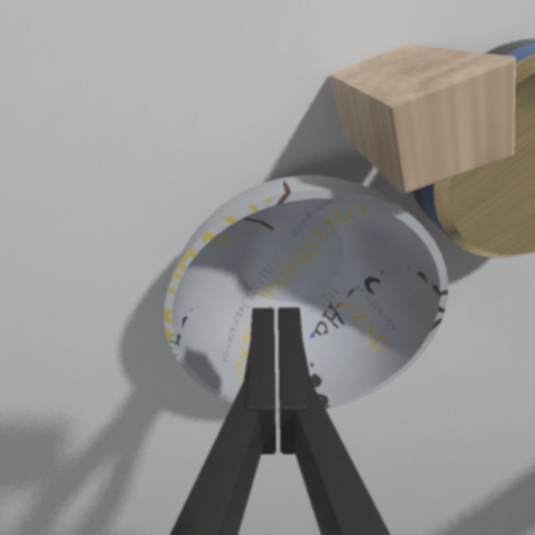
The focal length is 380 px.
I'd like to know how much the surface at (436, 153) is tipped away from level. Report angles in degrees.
0
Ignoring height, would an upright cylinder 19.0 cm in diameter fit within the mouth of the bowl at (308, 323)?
No.
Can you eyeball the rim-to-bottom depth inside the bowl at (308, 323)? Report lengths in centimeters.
4.9
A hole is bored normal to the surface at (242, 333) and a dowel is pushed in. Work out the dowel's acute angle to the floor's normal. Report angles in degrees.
54
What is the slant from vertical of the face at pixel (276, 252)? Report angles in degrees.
90
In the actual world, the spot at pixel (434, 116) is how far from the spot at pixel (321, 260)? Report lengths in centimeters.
10.7
